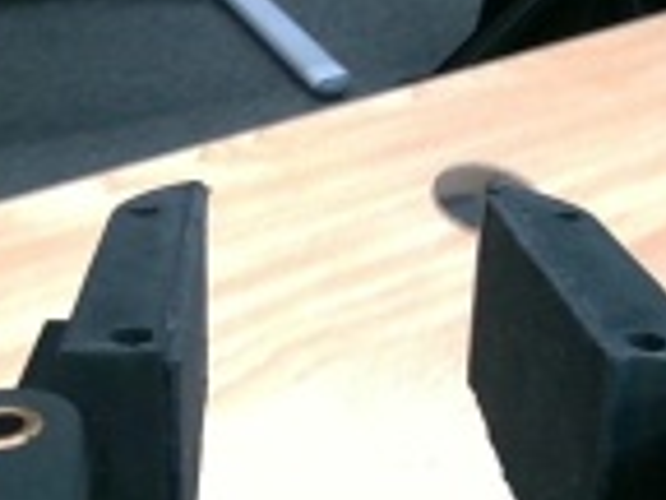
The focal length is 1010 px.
[request] Compare the spot at <113, 266> with the spot at <154, 108>: which one is closer to the camera?
A: the spot at <154, 108>
B: the spot at <113, 266>
[reply] B: the spot at <113, 266>
[request] Tell me how far into the scene the spot at <76, 11> sits, measured from the camera.
A: 3 ft
B: 6 ft
[reply] B: 6 ft
[request] Estimate the camera's range to the spot at <104, 90>.
A: 5 ft
B: 10 ft
C: 20 ft
D: 40 ft
[reply] A: 5 ft
[request] Which lies at a shorter distance from the camera: the spot at <247, 168> or the spot at <62, 43>?
A: the spot at <62, 43>
B: the spot at <247, 168>
[reply] B: the spot at <247, 168>
[request] From where this photo was taken, how far away is the spot at <256, 2>?
A: 6 ft
B: 4 ft
C: 2 ft
[reply] A: 6 ft
